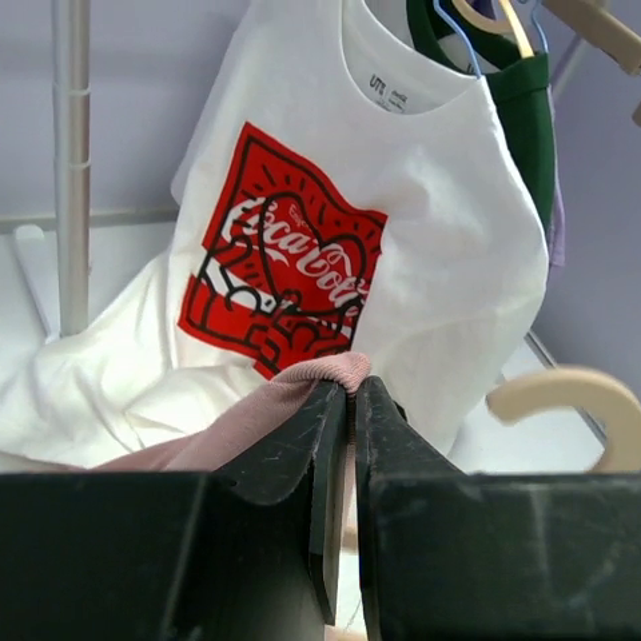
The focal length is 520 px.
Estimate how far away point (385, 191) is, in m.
0.485
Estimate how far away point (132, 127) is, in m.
0.632
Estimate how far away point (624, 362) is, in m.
0.760
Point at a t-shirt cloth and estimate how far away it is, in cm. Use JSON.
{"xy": [359, 214], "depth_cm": 52.8}
